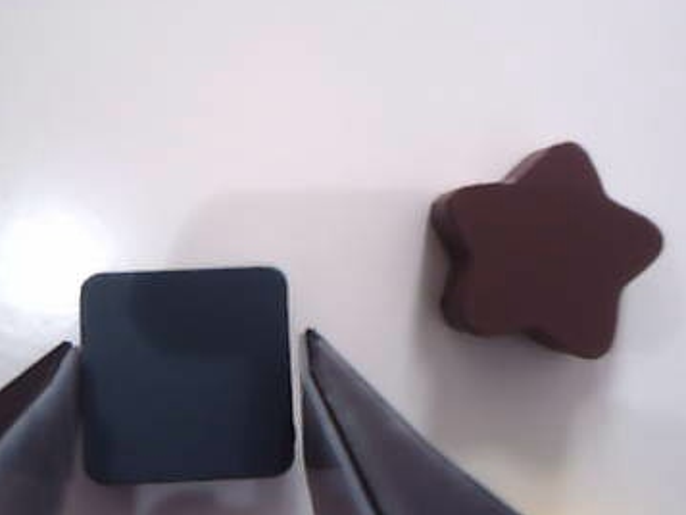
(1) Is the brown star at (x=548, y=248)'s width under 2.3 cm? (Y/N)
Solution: N
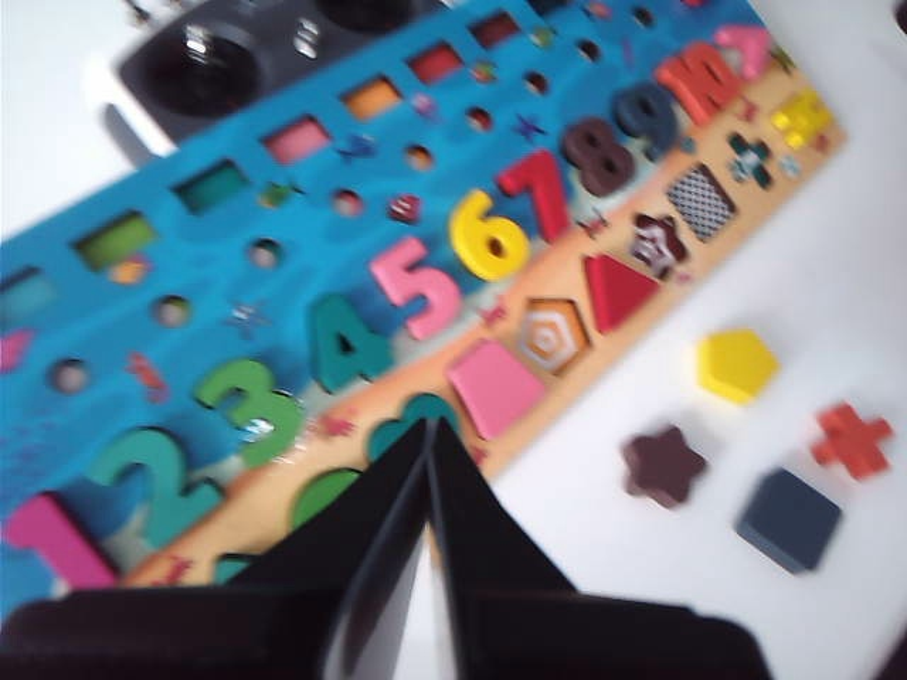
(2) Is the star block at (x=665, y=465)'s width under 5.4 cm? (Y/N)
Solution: Y
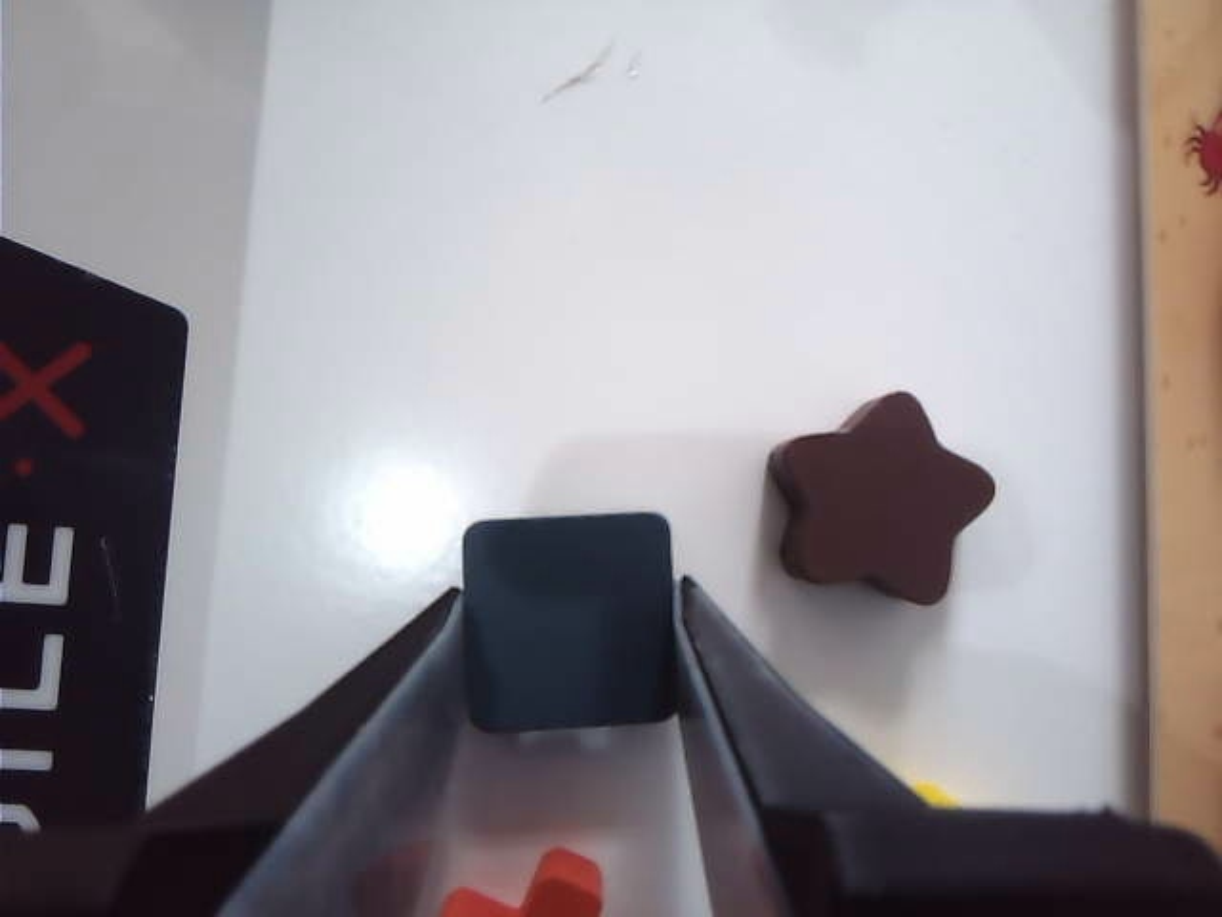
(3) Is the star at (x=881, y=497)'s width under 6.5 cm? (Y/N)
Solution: Y
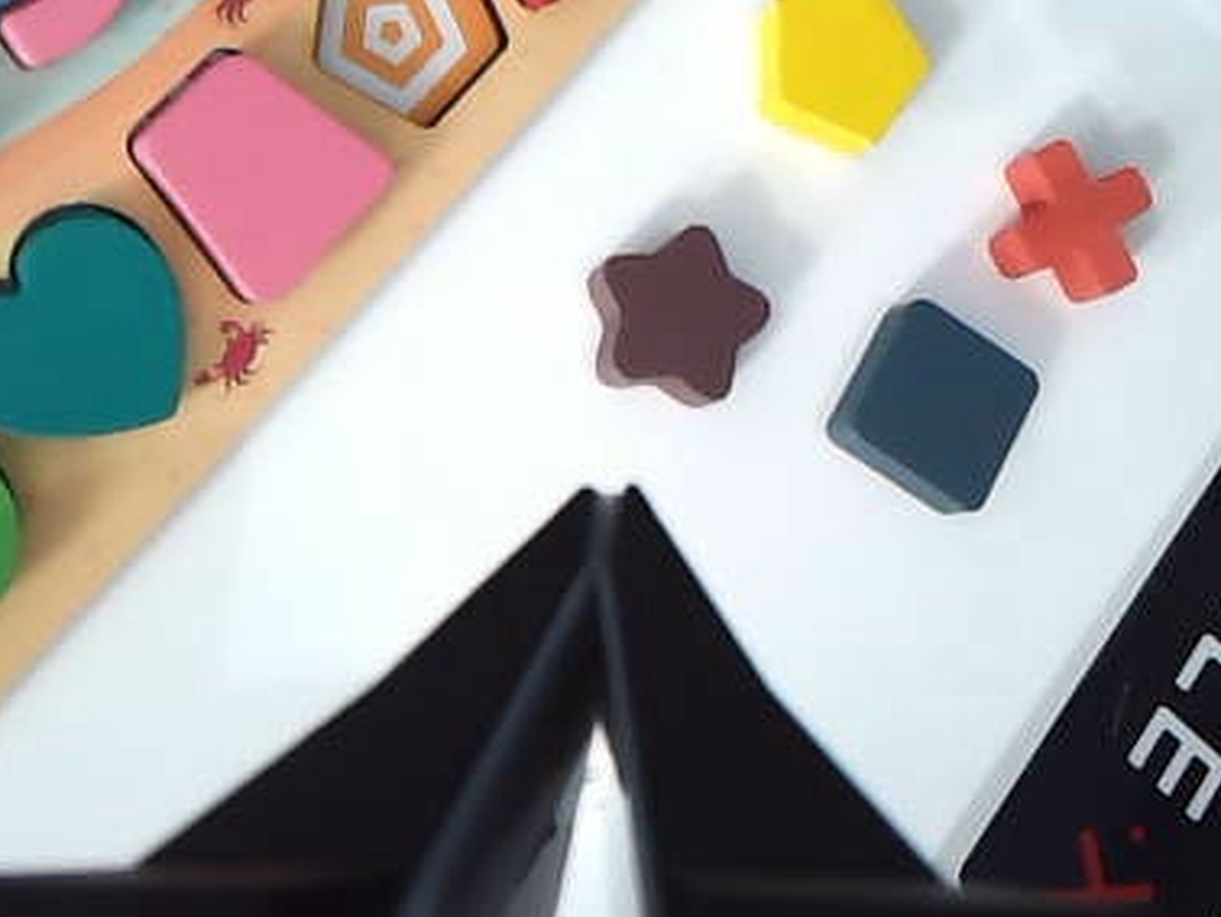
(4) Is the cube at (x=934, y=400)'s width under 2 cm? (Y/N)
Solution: N
